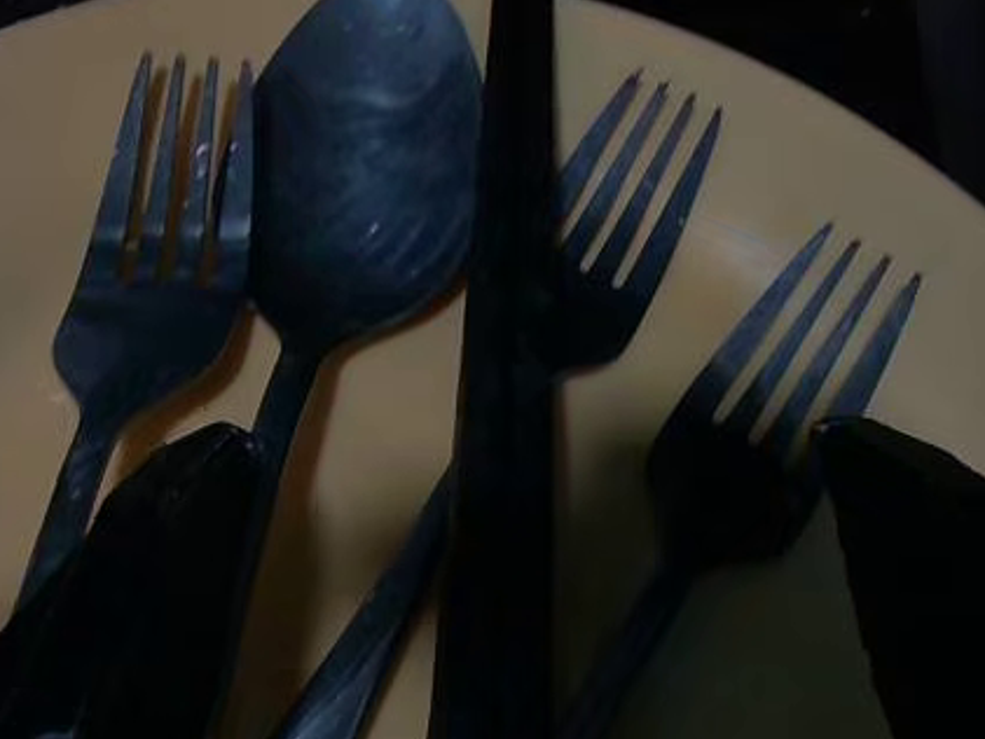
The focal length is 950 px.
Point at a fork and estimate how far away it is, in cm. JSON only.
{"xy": [150, 319], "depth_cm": 12.5}
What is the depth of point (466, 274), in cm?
13.5
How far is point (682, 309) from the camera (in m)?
0.144
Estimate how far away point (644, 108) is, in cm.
15.9
